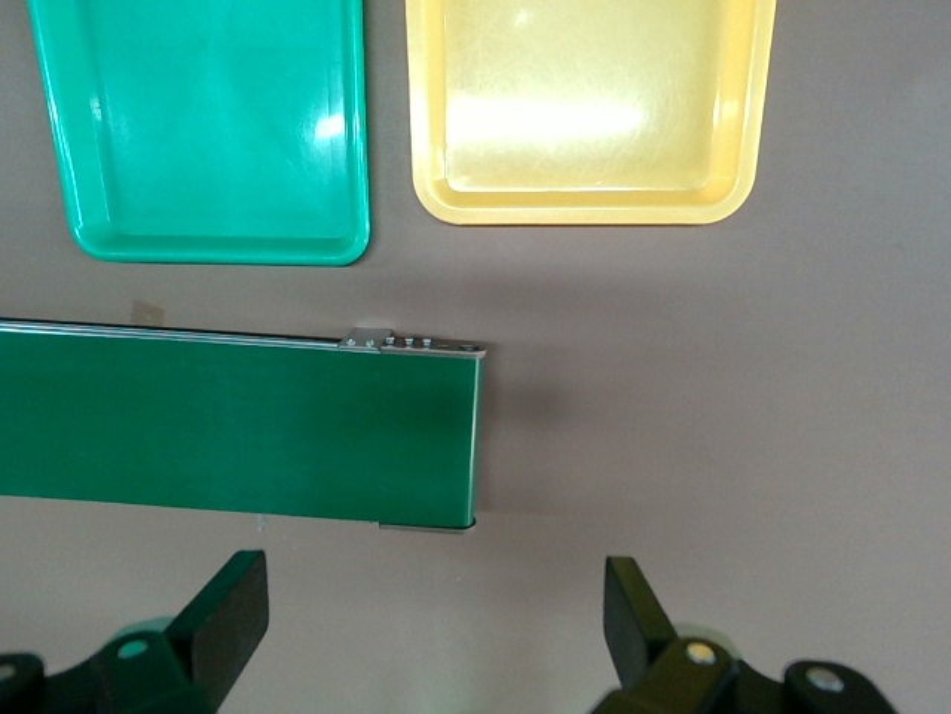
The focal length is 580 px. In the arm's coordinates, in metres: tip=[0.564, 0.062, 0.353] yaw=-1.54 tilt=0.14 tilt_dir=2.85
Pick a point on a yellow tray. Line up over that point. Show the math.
Yellow tray: pixel (595, 106)
Going straight down, the gripper lands at: (481, 327)
Error right in the image ≈ 0.092 m
Error up in the image ≈ 0.180 m
Image right, in the arm's axes = (cos(yaw), sin(yaw)) = (cos(-1.54), sin(-1.54)) = (0.031, -1.000)
Image up, in the arm's axes = (-sin(yaw), cos(yaw)) = (1.000, 0.031)
Move = error right × image right + error up × image up = 0.092 × (0.031, -1.000) + 0.180 × (1.000, 0.031) = (0.183, -0.086) m
Goal = tip + move = (0.564, 0.062) + (0.183, -0.086) = (0.747, -0.024) m
Length of the move = √(0.183² + (-0.086)²) = 0.202 m
Lined up to begin with (within 0.02 m)? 0.202 ≥ 0.02, so no
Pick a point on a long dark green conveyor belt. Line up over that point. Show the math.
Long dark green conveyor belt: pixel (238, 423)
Going straight down, the gripper lands at: (481, 327)
Error right in the image ≈ -0.196 m
Error up in the image ≈ -0.065 m
Image right, in the arm's axes = (cos(yaw), sin(yaw)) = (cos(-1.54), sin(-1.54)) = (0.031, -1.000)
Image up, in the arm's axes = (-sin(yaw), cos(yaw)) = (1.000, 0.031)
Move = error right × image right + error up × image up = -0.196 × (0.031, -1.000) + (-0.065) × (1.000, 0.031) = (-0.071, 0.194) m
Goal = tip + move = (0.564, 0.062) + (-0.071, 0.194) = (0.493, 0.256) m
Length of the move = √((-0.071)² + 0.194²) = 0.207 m
Lined up to begin with (within 0.02 m)? 0.207 ≥ 0.02, so no
